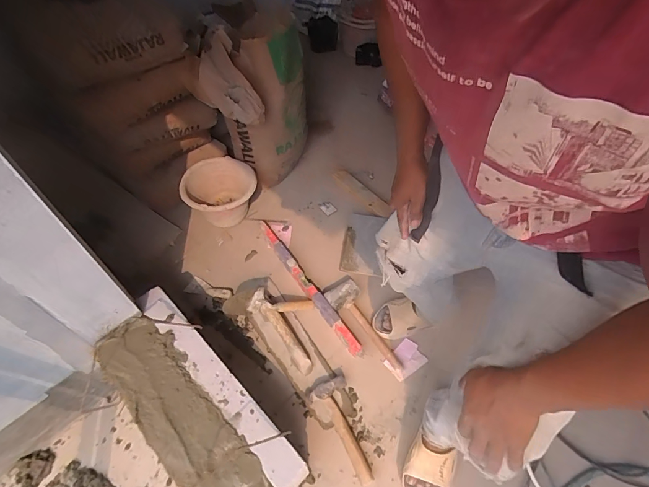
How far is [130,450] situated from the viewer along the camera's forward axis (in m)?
0.95

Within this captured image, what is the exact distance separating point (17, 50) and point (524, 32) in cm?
116.9

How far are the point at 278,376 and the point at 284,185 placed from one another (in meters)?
0.75

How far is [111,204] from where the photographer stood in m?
1.12

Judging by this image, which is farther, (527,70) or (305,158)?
(305,158)

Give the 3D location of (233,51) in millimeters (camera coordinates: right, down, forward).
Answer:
(-274, -576, 1107)

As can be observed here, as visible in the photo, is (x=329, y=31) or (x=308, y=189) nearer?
(x=308, y=189)

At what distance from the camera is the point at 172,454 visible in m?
0.77

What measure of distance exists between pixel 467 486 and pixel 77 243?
40.25 inches

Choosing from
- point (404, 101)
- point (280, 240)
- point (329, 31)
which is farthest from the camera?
point (329, 31)

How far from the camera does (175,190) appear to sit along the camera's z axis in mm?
1365

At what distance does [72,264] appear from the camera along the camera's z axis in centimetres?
72.4

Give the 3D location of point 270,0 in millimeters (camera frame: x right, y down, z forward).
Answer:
(-302, -1350, 2058)

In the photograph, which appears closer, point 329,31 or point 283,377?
point 283,377

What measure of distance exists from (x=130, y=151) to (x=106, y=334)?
0.59 m

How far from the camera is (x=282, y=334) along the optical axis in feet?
3.48

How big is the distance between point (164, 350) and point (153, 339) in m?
0.05

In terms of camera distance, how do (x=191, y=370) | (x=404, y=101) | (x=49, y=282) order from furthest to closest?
1. (x=191, y=370)
2. (x=49, y=282)
3. (x=404, y=101)

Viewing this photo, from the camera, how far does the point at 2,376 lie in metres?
0.72

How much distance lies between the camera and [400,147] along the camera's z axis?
603 mm

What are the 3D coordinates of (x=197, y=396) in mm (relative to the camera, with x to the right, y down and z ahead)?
(-282, 341, 823)

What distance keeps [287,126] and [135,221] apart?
0.60 m

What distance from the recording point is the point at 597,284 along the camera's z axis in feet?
1.31
